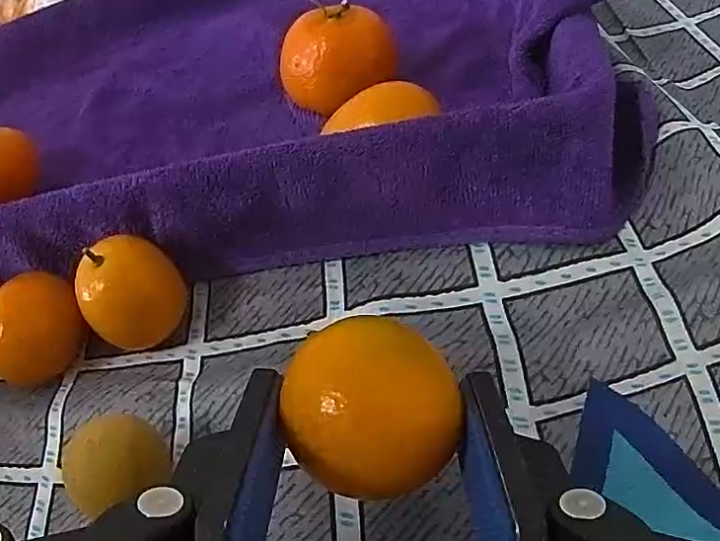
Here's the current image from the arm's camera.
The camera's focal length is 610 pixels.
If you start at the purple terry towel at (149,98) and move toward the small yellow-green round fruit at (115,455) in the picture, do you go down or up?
Down
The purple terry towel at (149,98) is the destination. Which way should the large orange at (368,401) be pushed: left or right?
Left
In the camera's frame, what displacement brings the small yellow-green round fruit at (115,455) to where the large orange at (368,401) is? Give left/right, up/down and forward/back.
Right: 2.2 in, up: 0.9 in, back: 0.9 in
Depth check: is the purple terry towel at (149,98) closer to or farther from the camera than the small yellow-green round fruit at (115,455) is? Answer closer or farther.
Farther
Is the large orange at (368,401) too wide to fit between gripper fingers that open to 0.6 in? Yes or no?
Yes
